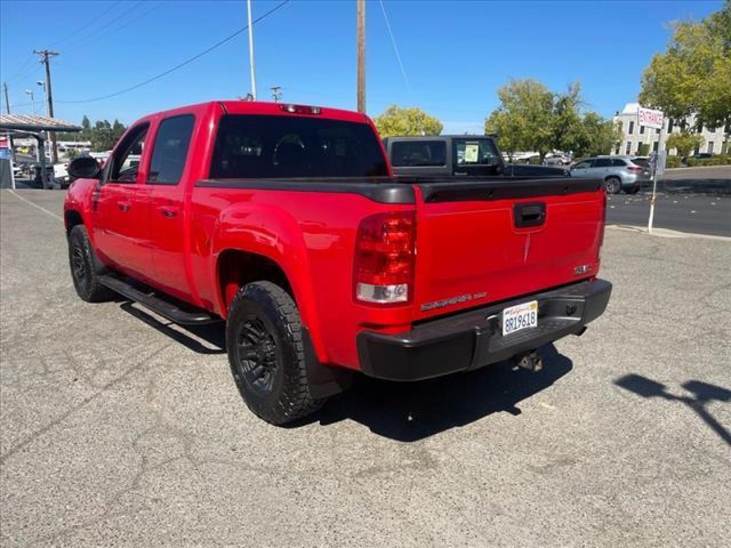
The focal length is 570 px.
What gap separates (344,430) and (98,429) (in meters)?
1.46

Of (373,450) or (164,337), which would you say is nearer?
(373,450)

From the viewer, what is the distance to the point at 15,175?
39.6 meters

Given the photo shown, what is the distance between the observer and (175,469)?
295 cm

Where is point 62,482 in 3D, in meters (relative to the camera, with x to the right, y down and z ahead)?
(-1.52, 1.04, 2.83)

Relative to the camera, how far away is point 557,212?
324 centimetres

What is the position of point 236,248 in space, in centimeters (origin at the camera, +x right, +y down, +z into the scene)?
(-75, -15, 331)

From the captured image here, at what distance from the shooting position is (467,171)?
11.7 meters

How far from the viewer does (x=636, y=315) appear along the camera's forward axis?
224 inches

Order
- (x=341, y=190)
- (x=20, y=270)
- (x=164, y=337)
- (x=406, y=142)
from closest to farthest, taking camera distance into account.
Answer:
(x=341, y=190), (x=164, y=337), (x=20, y=270), (x=406, y=142)

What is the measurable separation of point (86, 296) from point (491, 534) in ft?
17.0

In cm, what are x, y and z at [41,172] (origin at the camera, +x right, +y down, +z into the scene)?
(-1807, -568, 3159)

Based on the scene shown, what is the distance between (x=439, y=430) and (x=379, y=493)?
0.75 m

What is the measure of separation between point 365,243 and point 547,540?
149 cm

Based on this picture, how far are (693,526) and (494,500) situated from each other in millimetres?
852

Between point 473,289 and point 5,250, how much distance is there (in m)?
9.64

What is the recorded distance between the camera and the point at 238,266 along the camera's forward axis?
366cm

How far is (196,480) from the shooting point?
9.36 ft

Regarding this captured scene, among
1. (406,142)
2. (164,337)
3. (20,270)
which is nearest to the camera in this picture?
(164,337)

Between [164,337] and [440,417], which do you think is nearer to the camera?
[440,417]

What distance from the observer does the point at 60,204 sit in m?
19.7

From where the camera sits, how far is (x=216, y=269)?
3.61 metres

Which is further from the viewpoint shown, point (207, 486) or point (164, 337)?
point (164, 337)
